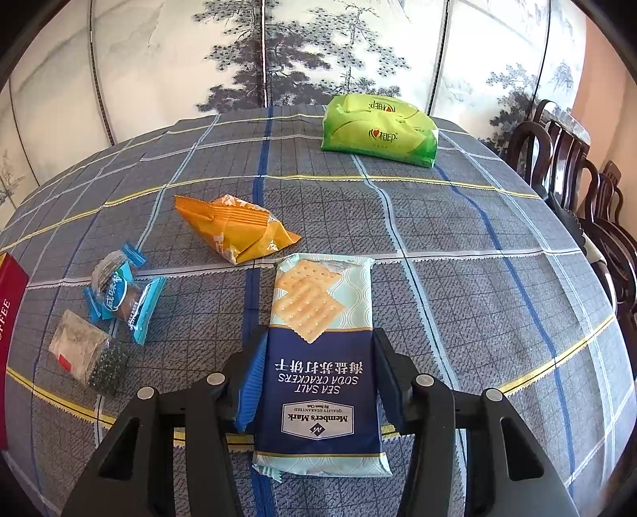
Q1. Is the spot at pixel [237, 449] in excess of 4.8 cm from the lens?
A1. yep

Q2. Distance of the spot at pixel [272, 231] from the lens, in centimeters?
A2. 15.4 cm

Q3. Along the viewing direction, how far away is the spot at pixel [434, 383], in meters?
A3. 0.072 m

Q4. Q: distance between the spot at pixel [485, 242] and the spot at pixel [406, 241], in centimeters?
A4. 8.3 cm

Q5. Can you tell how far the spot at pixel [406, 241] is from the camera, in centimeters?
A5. 17.6 cm

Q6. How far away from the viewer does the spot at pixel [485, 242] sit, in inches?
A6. 7.2 in

